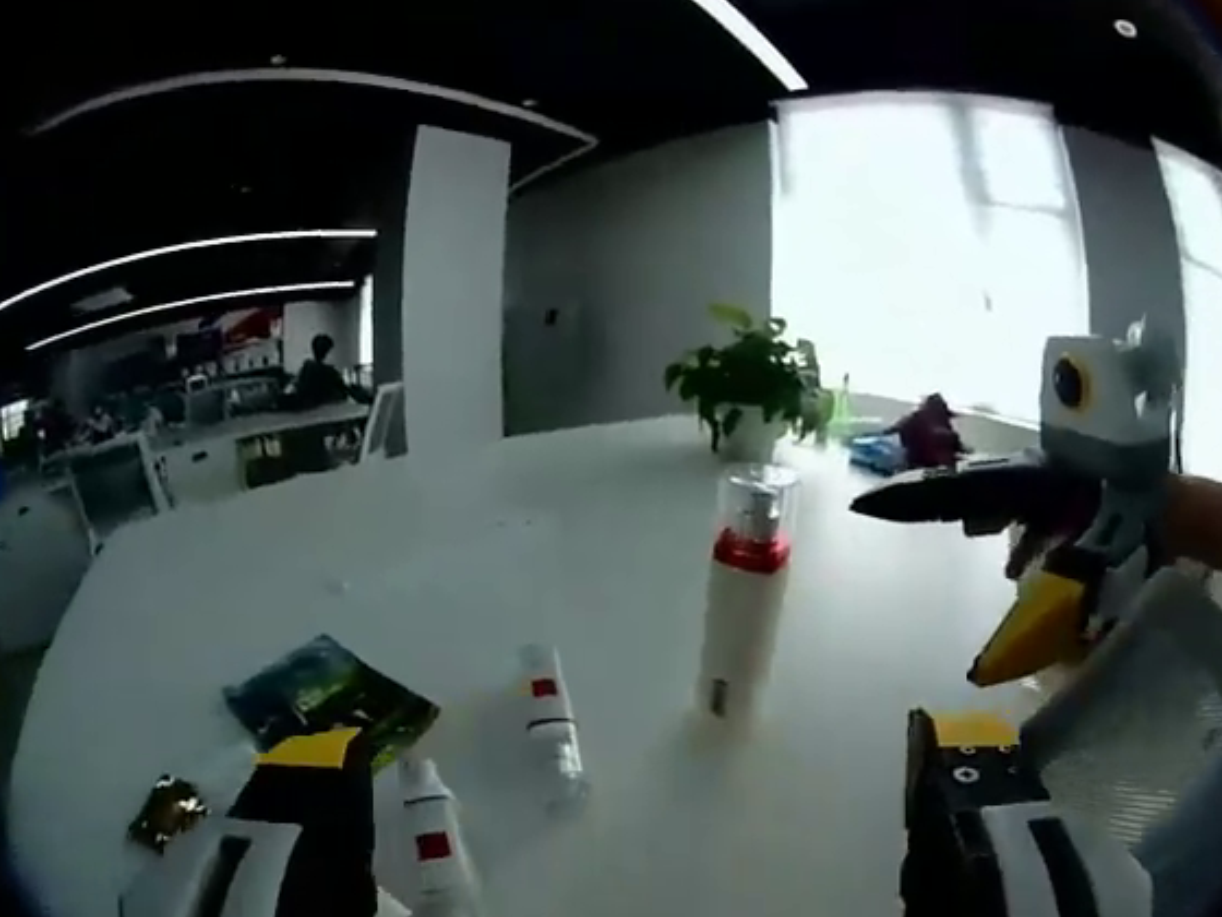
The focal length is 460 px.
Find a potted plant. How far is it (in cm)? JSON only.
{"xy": [745, 387], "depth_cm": 95.3}
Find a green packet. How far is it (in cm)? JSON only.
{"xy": [319, 688], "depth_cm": 26.7}
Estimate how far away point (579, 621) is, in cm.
39.4
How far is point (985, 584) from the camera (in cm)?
44.3
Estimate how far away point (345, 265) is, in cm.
456.0
